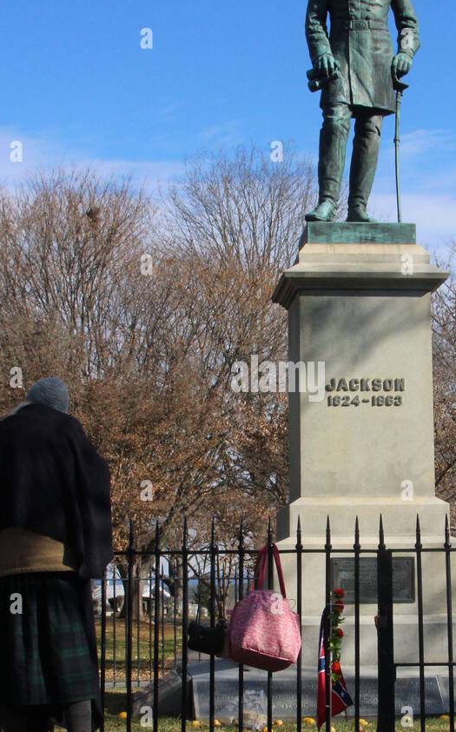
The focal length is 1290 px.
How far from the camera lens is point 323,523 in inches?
448

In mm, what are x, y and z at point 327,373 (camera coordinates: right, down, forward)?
(904, 67, 11754)

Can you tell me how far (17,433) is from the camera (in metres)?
6.56

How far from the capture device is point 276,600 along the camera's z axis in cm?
681

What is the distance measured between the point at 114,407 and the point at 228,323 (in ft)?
27.8

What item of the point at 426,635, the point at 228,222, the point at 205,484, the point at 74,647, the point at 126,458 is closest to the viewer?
the point at 74,647

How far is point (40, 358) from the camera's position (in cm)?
2911

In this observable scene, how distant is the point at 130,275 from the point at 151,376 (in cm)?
344

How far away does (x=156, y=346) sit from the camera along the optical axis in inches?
1272

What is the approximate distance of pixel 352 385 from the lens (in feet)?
38.6

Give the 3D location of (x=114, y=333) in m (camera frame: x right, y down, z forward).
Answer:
(-2.83, -0.81, 32.26)

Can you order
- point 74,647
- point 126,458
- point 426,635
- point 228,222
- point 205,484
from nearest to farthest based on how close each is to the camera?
point 74,647 < point 426,635 < point 126,458 < point 205,484 < point 228,222

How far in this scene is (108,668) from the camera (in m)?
18.3

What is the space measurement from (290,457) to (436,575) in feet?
5.98

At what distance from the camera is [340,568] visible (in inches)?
431

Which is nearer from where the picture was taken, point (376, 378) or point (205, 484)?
point (376, 378)

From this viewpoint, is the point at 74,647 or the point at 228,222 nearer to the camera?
the point at 74,647

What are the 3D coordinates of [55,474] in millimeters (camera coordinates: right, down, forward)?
(-870, 545, 6518)

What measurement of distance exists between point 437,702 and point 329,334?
353 centimetres

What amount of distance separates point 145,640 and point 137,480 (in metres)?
4.05

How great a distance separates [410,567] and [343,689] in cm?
368

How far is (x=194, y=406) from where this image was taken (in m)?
30.0

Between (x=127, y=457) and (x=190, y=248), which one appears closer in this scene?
(x=127, y=457)
